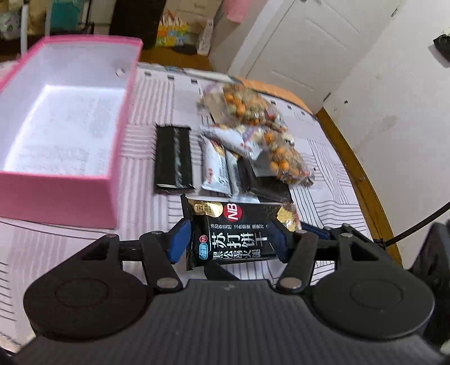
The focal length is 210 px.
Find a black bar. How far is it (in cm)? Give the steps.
Location: (173, 157)
Endpoints: (154, 158), (191, 158)
Size in pixels = 191 − 154 = 37 px
Real size ≈ 5.3 cm
Distance from the camera = focal length × real size ÷ size in pixels = 210 × 5.3 ÷ 37 = 30.1 cm
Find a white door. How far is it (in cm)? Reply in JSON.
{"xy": [304, 42], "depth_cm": 113.4}
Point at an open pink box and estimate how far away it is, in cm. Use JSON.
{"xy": [56, 194], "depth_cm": 13.1}
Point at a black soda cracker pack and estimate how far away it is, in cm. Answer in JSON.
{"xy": [233, 233], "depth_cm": 14.8}
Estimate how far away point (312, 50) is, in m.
1.193
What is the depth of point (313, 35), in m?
1.089
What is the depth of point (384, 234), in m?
1.157
